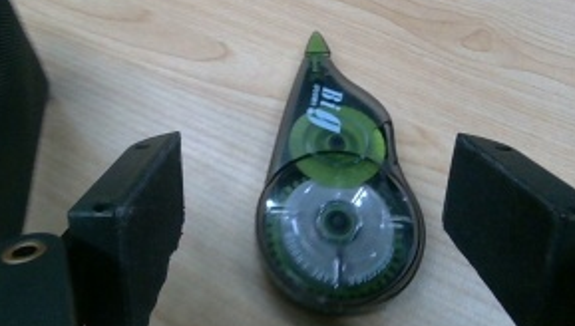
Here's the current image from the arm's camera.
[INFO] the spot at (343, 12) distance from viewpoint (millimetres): 189
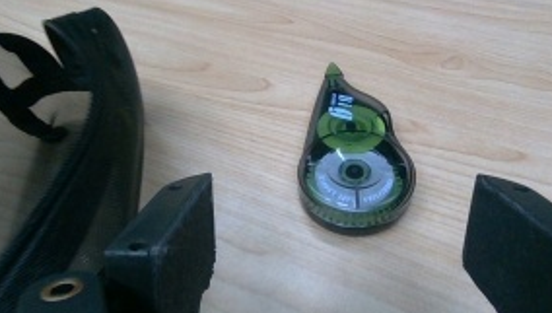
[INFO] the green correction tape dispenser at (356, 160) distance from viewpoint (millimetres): 178
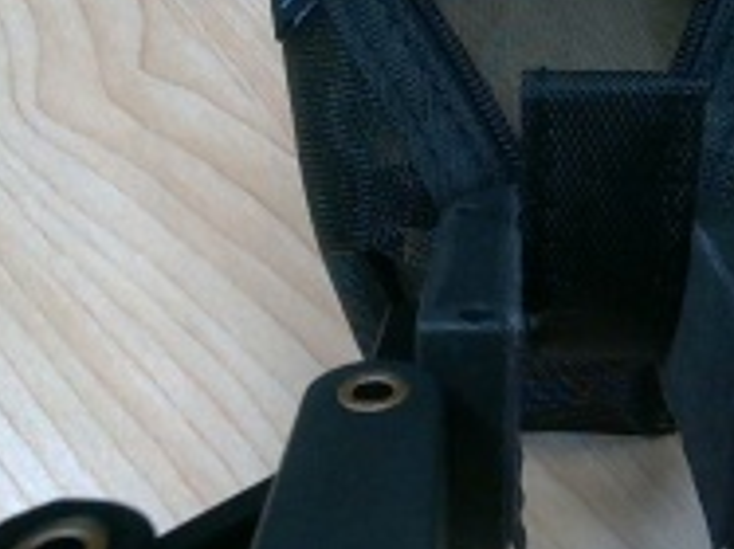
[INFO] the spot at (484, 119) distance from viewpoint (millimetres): 89
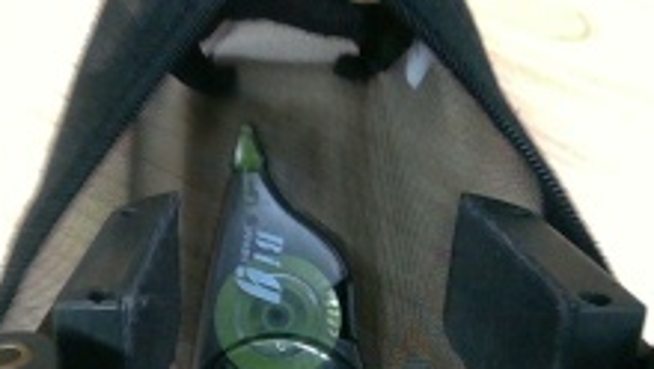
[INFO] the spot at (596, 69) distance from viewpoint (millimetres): 201
